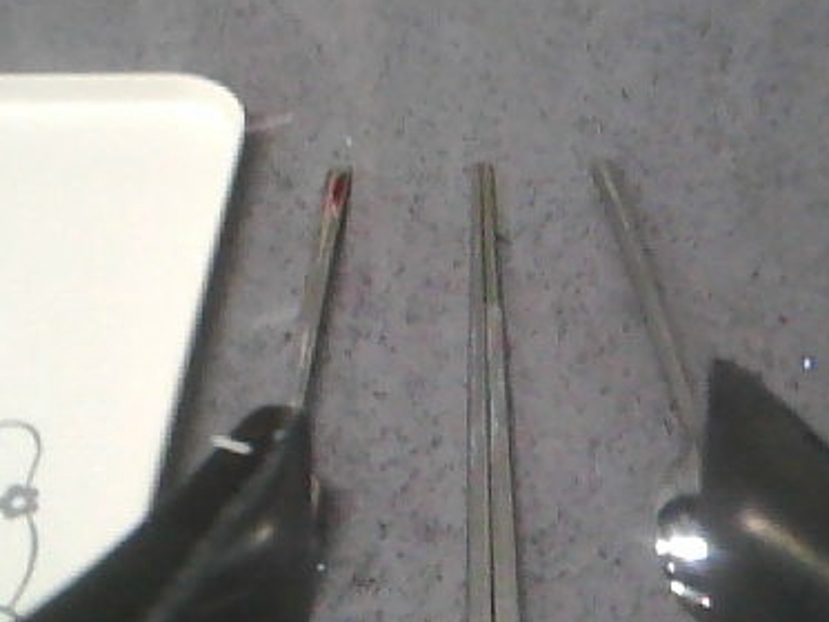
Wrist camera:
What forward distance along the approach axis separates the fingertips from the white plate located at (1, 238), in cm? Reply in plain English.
To be level with the white plate located at (1, 238), the gripper must still advance 25 centimetres.
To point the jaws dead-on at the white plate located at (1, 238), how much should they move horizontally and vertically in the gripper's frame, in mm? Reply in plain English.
The sideways and vertical offset from the gripper's axis to the white plate located at (1, 238) is 176 millimetres to the left and 84 millimetres down.
